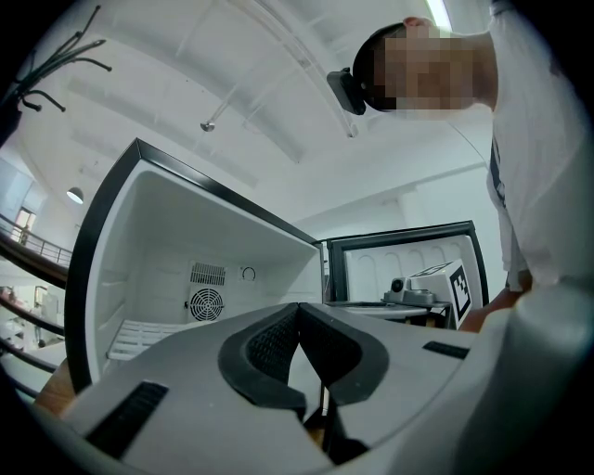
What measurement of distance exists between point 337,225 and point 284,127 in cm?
259.8

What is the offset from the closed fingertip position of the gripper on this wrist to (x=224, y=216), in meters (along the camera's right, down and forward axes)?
(-0.121, -0.086, 0.091)

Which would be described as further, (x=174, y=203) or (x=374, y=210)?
(x=374, y=210)

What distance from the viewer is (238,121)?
2372 millimetres

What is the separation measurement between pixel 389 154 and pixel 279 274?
3579 millimetres

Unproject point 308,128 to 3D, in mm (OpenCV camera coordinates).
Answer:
(248, -2443, 2662)

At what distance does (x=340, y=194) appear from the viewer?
121.88 inches

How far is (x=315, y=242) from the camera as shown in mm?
376

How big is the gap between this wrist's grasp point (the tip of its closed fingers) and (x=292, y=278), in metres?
0.291

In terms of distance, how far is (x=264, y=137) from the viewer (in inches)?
111.41

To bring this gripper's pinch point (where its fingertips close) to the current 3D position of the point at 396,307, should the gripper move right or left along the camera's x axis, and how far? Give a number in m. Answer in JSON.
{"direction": "right", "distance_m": 0.113}

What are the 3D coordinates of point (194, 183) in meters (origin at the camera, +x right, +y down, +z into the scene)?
(-0.131, -0.069, 0.148)

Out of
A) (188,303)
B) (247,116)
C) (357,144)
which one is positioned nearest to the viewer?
(188,303)

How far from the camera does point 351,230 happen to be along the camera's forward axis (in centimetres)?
319.1

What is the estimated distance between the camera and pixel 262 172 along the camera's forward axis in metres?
3.659

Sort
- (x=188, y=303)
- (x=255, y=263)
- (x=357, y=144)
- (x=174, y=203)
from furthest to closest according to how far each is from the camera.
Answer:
(x=357, y=144), (x=255, y=263), (x=188, y=303), (x=174, y=203)

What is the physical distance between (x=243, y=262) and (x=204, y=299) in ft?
0.499

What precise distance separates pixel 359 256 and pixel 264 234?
24.0 centimetres

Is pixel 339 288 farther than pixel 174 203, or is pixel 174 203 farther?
pixel 339 288

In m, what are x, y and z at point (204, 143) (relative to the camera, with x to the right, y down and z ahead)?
(-2.284, -2.330, 2.695)

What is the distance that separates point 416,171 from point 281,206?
10.590 feet

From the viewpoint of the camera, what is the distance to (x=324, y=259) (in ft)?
1.198

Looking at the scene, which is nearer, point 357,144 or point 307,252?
point 307,252

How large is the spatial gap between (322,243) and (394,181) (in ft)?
10.146

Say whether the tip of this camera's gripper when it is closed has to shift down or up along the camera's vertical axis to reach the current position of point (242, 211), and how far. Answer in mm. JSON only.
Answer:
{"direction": "up", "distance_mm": 93}

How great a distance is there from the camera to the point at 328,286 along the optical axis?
0.336 m

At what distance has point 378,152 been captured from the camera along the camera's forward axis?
105.11 inches
